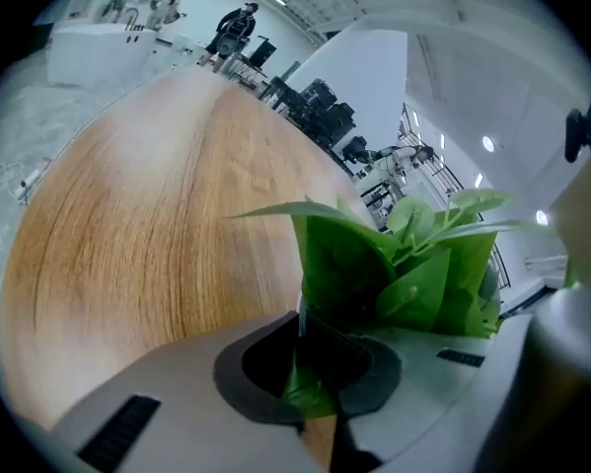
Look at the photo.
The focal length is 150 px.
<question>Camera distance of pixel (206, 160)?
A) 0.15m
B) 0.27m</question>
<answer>A</answer>
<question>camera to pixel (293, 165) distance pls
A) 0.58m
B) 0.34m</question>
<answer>B</answer>
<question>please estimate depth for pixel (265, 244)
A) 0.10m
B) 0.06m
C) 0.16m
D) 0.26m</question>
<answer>C</answer>
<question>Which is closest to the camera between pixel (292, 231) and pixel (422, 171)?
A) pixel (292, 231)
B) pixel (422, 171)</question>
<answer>A</answer>
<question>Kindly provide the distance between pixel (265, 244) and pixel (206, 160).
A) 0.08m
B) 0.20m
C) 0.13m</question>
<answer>C</answer>
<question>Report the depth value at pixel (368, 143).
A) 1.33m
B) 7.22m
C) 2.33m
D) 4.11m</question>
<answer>D</answer>
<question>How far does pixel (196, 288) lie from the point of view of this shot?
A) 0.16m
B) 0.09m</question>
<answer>B</answer>
